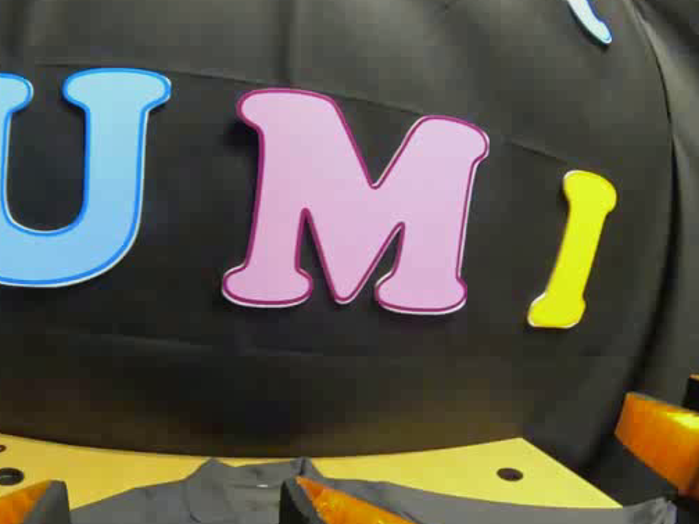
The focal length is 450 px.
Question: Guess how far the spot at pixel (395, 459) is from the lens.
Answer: about 76.9 cm

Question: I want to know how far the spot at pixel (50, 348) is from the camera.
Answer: about 50.3 cm

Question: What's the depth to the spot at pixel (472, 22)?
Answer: about 63.3 cm

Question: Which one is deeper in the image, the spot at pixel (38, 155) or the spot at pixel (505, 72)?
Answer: the spot at pixel (505, 72)

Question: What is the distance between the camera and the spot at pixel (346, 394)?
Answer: about 68.0 cm

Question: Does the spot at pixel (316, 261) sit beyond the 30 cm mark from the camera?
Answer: yes

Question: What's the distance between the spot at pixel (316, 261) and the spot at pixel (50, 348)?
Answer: about 40.3 cm

